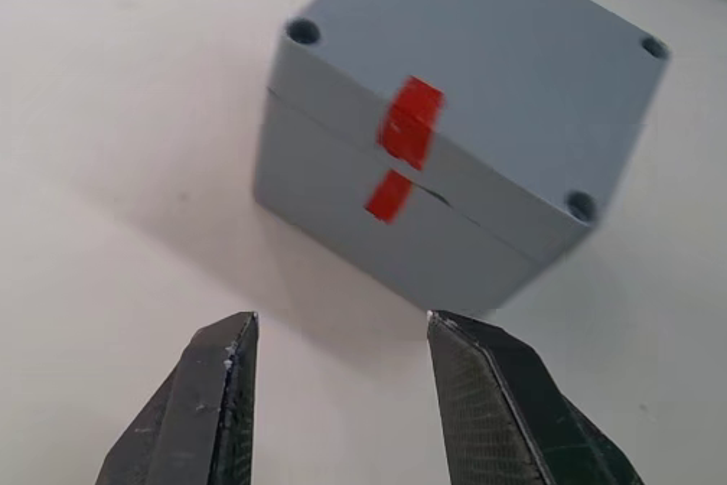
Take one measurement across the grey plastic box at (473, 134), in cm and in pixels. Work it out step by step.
Physical size ≈ 8.2 cm
Edge pixels: (285, 24), (604, 211)
Size in pixels = sqrt((604 - 285)^2 + (211 - 24)^2) = 370 px
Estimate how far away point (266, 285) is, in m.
0.17
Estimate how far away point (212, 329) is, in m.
0.09
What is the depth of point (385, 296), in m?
0.17
